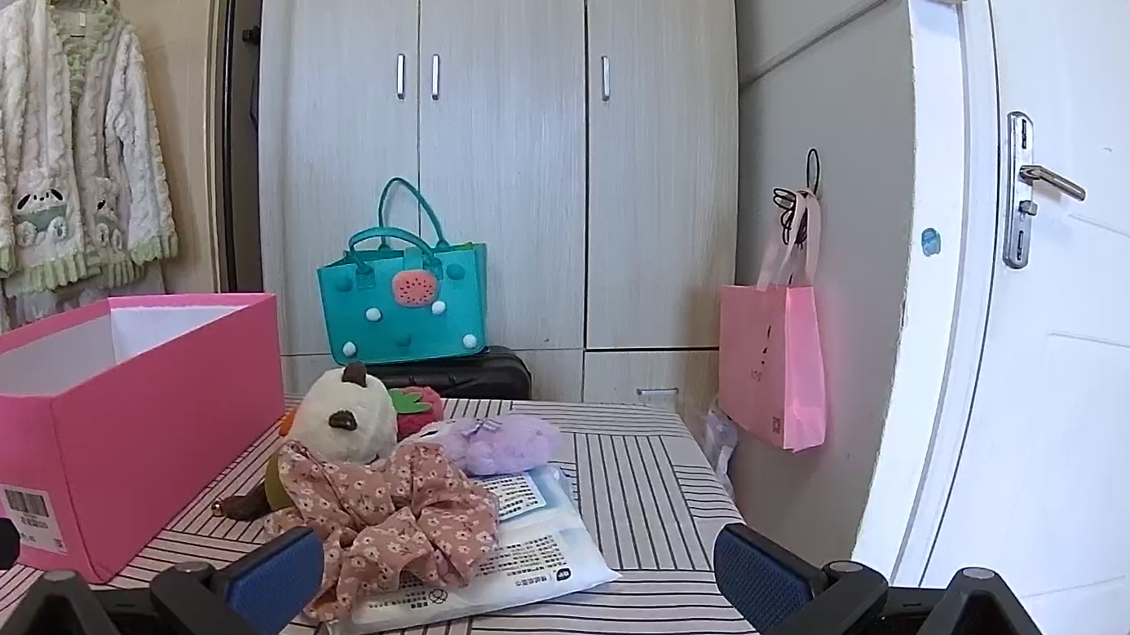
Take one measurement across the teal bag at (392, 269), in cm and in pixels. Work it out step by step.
Actual span ≈ 31.2 cm
Opposite edges: (318, 274), (486, 264)
Apparent span = √((486 - 318)² + (274 - 264)²) = 168 px
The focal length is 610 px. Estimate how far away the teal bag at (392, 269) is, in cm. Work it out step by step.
Depth = focal length × actual span / apparent span = 610 × 31.2 / 168 = 113.3 cm
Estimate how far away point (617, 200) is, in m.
1.245
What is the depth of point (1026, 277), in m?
0.626
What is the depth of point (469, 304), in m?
1.121
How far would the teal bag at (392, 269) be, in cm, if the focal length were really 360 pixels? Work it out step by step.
Depth = focal length × actual span / apparent span = 360 × 31.2 / 168 = 66.9 cm
